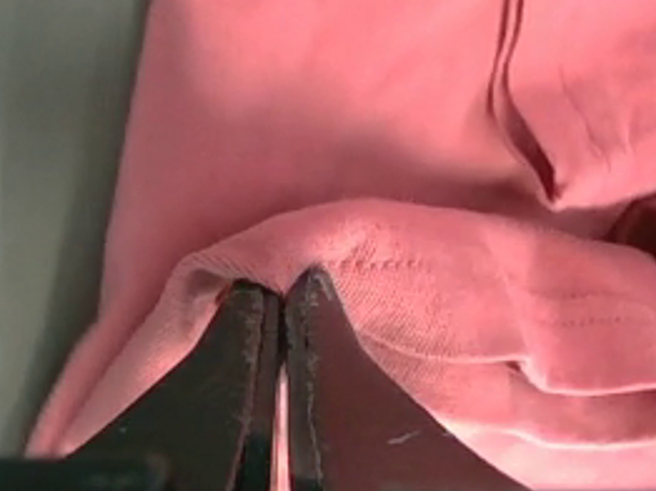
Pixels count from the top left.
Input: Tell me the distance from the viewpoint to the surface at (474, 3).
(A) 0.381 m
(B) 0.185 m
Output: B
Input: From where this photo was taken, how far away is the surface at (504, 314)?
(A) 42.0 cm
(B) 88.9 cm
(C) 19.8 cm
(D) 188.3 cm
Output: C
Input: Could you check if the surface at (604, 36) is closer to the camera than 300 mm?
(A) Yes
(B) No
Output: A
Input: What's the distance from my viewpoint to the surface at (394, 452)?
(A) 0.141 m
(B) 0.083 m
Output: B
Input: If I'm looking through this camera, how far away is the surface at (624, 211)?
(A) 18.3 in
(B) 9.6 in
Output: B
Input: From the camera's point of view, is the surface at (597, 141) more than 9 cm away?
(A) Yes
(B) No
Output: A
